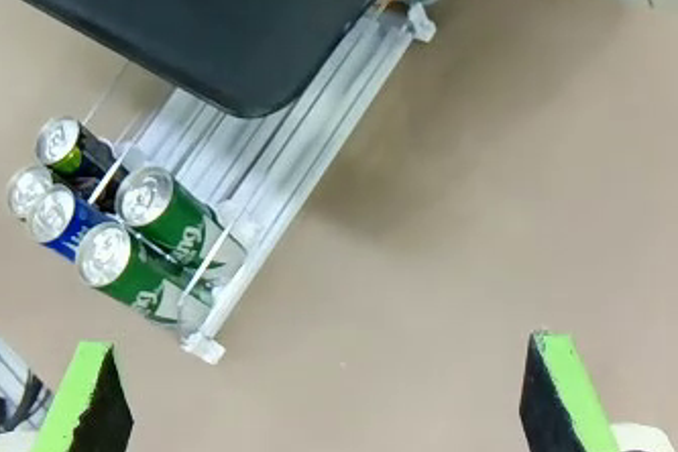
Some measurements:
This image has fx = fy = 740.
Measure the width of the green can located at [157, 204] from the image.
1.9 in

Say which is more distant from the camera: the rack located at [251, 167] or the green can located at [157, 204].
The rack

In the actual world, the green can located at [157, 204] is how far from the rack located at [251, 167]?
6.6 in

